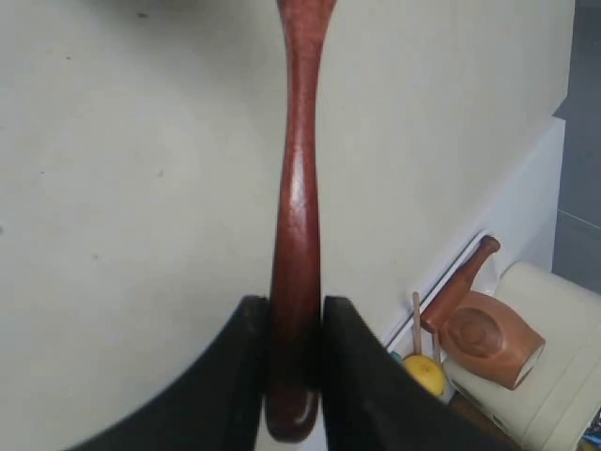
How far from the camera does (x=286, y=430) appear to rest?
0.341ft

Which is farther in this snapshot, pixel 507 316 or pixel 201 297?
pixel 507 316

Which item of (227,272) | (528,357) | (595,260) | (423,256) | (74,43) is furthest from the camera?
(595,260)

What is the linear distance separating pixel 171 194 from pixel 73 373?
11.8cm

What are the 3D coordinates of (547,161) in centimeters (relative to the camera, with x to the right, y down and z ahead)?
(34.8, -6.3, 65.7)

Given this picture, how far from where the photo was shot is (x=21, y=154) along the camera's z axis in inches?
8.00

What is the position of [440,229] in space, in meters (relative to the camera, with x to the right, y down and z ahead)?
(0.161, 0.027, 0.528)

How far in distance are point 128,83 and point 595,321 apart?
66.8 cm

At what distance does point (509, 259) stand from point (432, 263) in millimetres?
245

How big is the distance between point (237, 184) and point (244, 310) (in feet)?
0.638

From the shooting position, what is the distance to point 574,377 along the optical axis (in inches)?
23.31

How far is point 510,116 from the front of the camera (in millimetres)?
528

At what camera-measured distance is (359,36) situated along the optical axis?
314 mm

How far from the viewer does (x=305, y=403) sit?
10.4cm

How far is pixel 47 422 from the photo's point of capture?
271 millimetres

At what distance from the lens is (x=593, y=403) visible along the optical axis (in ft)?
1.857

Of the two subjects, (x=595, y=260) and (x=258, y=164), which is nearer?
(x=258, y=164)

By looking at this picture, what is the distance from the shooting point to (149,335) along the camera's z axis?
0.296 metres

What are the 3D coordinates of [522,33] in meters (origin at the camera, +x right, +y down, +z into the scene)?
(0.223, -0.173, 0.467)

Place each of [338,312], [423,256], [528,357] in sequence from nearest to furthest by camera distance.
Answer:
[338,312], [423,256], [528,357]

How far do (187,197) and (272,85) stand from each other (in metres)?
0.085

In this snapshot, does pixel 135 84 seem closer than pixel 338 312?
No

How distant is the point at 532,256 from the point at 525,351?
0.288 m
